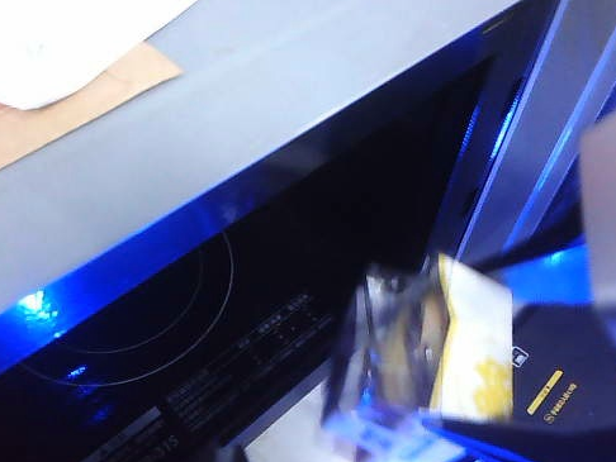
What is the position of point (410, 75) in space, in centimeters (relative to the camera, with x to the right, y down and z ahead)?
(3.3, -5.1, 19.0)

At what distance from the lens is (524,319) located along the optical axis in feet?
2.32

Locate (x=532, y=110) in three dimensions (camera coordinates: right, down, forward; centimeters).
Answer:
(11.4, -6.1, 29.9)

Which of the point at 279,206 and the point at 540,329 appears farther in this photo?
the point at 540,329

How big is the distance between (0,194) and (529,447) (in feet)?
0.58

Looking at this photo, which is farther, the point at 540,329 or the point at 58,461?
the point at 540,329

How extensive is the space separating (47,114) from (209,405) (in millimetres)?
223

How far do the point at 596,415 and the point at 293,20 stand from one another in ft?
1.99

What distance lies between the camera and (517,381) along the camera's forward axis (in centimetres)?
66.0

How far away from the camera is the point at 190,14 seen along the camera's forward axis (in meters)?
0.20

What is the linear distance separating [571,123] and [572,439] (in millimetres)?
164

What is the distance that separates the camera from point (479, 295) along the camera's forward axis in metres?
0.23

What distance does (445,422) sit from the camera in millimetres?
204

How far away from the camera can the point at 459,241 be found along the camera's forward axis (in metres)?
0.40

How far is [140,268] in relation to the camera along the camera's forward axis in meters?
0.15

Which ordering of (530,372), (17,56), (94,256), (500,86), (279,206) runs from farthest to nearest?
(530,372)
(279,206)
(500,86)
(17,56)
(94,256)

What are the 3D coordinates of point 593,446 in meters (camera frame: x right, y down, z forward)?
(0.087, 0.066, 0.181)

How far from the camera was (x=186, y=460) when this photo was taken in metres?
0.32

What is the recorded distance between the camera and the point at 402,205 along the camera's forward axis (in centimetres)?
34.1

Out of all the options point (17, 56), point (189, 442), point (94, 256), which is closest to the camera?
point (94, 256)

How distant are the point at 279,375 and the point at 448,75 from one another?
0.689 feet

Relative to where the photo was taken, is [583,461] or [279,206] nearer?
[583,461]

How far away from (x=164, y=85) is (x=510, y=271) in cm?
16.2
